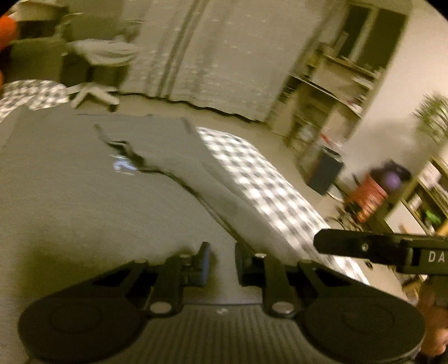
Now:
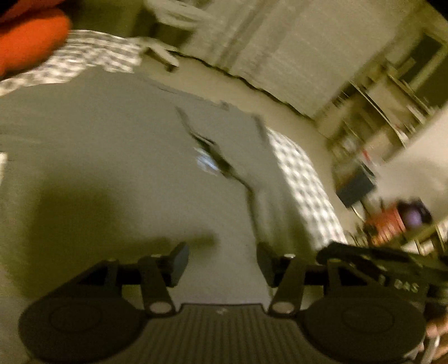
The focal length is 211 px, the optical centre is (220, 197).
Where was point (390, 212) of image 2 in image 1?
[366, 183]
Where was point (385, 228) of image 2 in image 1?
[367, 201]
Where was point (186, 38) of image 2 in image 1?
[122, 76]
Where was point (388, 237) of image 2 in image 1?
[373, 208]
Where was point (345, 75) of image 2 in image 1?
[284, 69]
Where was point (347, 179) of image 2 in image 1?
[313, 168]
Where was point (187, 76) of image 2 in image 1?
[130, 112]
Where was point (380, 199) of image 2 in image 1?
[352, 174]
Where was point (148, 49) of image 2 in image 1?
[87, 94]
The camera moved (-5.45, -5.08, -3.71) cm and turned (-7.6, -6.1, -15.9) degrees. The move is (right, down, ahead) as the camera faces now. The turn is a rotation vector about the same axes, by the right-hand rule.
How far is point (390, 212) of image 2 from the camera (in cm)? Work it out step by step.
Same point in image 1: (366, 183)
Lens distortion: too large to triangulate
Estimated depth: about 117.3 cm
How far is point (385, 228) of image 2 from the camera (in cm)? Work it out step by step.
Same point in image 1: (367, 201)
Lens distortion: too large to triangulate
Estimated depth: about 116.2 cm
